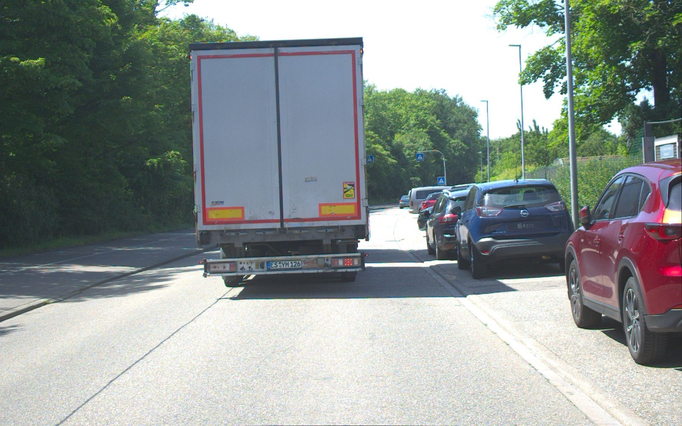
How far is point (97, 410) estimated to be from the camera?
342 inches

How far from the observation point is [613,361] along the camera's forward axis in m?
10.3

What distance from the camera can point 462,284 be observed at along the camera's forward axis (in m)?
19.4

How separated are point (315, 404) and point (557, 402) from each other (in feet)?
5.67

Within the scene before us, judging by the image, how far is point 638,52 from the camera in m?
31.5

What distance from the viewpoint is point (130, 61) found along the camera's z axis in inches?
1679

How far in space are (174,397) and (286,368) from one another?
1635mm

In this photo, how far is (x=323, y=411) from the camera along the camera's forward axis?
8.44 metres

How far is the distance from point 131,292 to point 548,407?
13620 mm

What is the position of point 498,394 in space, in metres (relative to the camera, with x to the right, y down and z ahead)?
(1.18, 1.37, 9.03)

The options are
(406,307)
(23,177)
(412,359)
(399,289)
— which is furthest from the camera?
(23,177)

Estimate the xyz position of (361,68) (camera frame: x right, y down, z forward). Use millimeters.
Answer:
(321, -1964, 17141)

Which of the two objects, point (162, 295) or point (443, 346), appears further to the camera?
point (162, 295)

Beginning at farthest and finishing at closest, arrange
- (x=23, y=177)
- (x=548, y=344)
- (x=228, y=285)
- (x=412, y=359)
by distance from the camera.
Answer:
(x=23, y=177) > (x=228, y=285) > (x=548, y=344) > (x=412, y=359)

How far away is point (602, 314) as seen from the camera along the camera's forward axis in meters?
12.4

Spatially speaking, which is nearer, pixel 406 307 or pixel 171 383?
pixel 171 383

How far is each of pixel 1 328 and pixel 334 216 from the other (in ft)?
15.9

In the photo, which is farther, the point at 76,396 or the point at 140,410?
the point at 76,396

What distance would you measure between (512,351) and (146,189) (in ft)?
156

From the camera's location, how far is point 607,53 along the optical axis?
3373cm

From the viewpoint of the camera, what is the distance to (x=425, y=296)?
17257 millimetres

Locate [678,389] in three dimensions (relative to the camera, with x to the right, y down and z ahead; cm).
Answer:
(248, 131, 888)

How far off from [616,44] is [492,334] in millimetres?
20095
